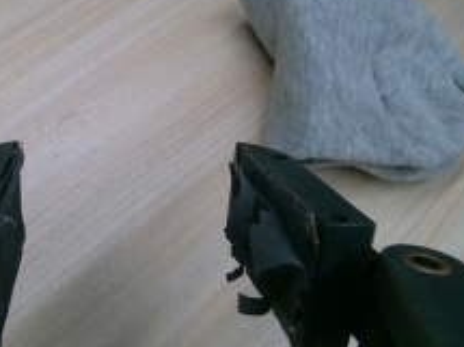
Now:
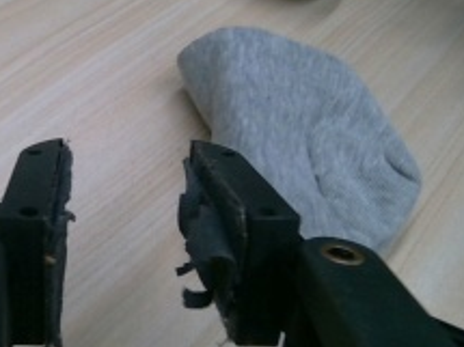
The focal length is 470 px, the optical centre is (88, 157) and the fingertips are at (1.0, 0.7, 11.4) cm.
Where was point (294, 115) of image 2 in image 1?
[360, 39]
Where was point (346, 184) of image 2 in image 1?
[413, 103]
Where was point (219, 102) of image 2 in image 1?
[285, 24]
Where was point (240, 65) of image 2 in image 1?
out of view
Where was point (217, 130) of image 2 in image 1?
[283, 52]
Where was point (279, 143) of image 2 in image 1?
[346, 62]
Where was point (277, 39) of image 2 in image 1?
out of view
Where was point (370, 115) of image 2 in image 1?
[435, 43]
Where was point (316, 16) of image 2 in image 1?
out of view
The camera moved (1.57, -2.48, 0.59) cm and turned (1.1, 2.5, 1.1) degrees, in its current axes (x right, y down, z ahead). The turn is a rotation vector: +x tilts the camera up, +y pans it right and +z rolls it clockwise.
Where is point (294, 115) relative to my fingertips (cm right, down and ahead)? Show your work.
In image 1: (360, 39)
Lens distortion: small
Corrected for the turn = (360, 39) rotated by (-1.1, -2.5, -1.1) degrees = (330, 46)
Shift in y = 46 − 115 = -69 px
Pixels from centre = 46 − 157 = -111 px
Depth = (focal length × move down − pixels from centre × move ahead) ÷ shift = (470 × (-2.48) − (-111) × 0.59) ÷ (-69) = (-1165.6 − (-65.49)) ÷ (-69) = -1100.11 ÷ (-69) = 15.9 cm
Right of the camera = (x − centre x) × depth ÷ focal length = (294 − 88) × 15.9 ÷ 470 = 7.0 cm
Down from the camera = (y − centre y) × depth ÷ focal length = (115 − 157) × 15.9 ÷ 470 = -1.4 cm
From the fingertips = (right, down, depth) − fingertips = (7.0, -1.4, 15.9) − (1.0, 0.7, 11.4) = (6.0, -2.1, 4.5) cm
If I closed now, would that point be between the fingertips? no
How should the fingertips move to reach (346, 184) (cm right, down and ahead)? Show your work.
In image 1: (413, 103)
Lens distortion: small
Corrected for the turn = (413, 103) rotated by (-1.1, -2.5, -1.1) degrees = (382, 108)
Shift in y = 108 − 184 = -76 px
Pixels from centre = 108 − 157 = -49 px
Depth = (focal length × move down − pixels from centre × move ahead) ÷ shift = (470 × (-2.48) − (-49) × 0.59) ÷ (-76) = (-1165.6 − (-28.91)) ÷ (-76) = -1136.69 ÷ (-76) = 15.0 cm
Right of the camera = (x − centre x) × depth ÷ focal length = (346 − 88) × 15.0 ÷ 470 = 8.2 cm
Down from the camera = (y − centre y) × depth ÷ focal length = (184 − 157) × 15.0 ÷ 470 = 0.9 cm
From the fingertips = (right, down, depth) − fingertips = (8.2, 0.9, 15.0) − (1.0, 0.7, 11.4) = (7.2, 0.2, 3.6) cm
If I closed now, would that point be between the fingertips? no
